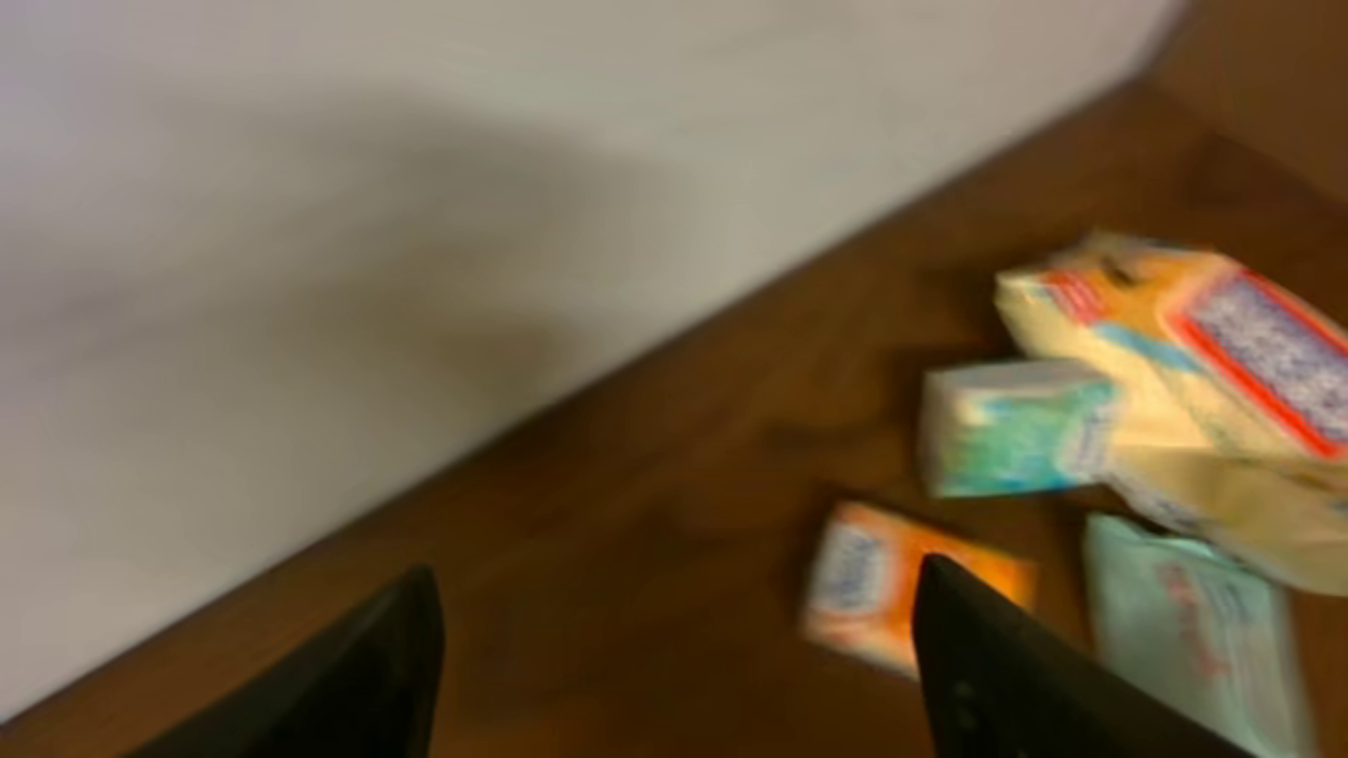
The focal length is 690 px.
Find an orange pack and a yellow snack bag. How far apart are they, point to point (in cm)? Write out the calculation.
Orange pack: at (877, 546), depth ≈ 26.3 cm
Yellow snack bag: at (1218, 350), depth ≈ 28.7 cm
Difference in the image plane ≈ 17.1 cm
Depth difference = 28.7 − 26.3 = 2.4 cm
Straight-line distance = √(difference in the image plane² + depth difference²) = √(17.1² + 2.4²) = 17.3 cm
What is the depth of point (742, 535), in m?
0.294
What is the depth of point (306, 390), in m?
0.208
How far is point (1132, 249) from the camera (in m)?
0.305
